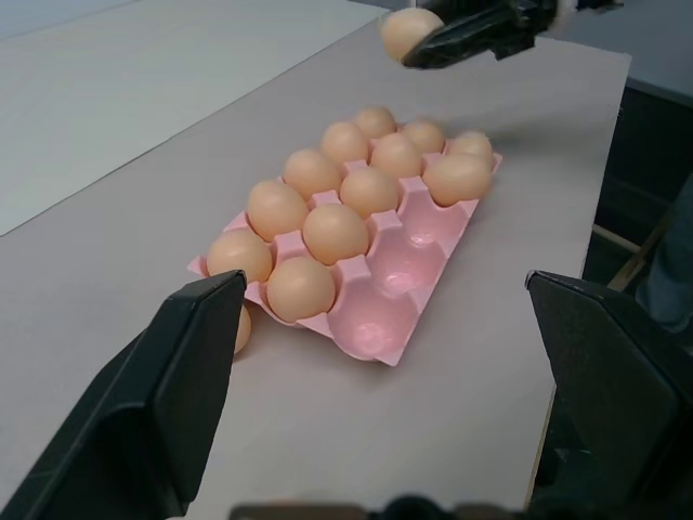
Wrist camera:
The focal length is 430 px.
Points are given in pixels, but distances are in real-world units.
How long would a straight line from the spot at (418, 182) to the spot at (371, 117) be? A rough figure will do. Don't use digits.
Four inches
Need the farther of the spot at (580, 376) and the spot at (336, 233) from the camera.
The spot at (336, 233)
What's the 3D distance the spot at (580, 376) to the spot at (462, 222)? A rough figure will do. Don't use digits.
Eight inches
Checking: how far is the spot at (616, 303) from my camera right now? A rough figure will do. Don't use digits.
Three inches
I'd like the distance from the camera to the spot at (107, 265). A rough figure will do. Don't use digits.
Eleven inches
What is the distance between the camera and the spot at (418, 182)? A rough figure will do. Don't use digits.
Twelve inches
